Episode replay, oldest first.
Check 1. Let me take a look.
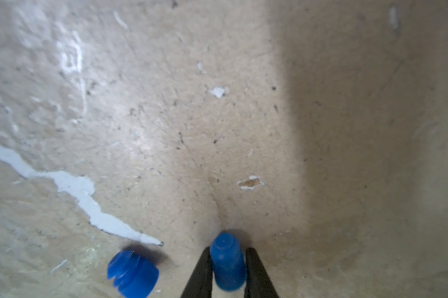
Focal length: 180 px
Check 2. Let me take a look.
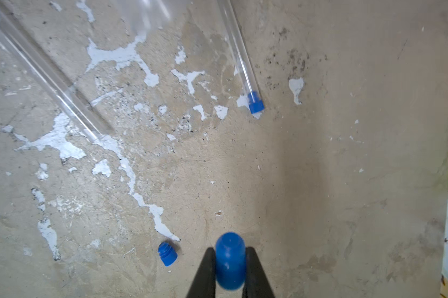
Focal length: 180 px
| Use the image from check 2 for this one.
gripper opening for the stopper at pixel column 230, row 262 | 0.014 metres. |
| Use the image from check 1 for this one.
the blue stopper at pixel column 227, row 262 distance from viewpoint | 0.081 metres. |
